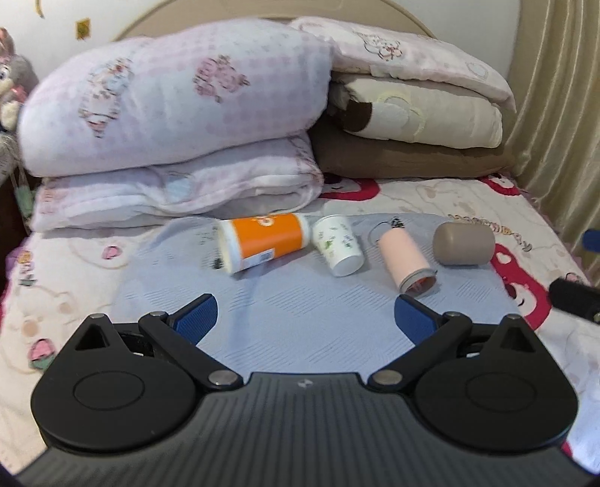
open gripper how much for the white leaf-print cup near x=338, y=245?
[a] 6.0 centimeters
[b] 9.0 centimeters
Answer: a
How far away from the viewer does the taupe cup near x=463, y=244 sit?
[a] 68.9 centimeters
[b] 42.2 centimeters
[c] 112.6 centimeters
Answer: b
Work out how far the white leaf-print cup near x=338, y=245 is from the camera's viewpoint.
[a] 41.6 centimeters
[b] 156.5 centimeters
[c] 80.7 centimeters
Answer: a
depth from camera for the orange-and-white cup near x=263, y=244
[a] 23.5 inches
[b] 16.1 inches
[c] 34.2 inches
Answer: b
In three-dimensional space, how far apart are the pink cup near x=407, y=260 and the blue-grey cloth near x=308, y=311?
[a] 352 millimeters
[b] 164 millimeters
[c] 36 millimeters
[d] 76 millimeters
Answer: b
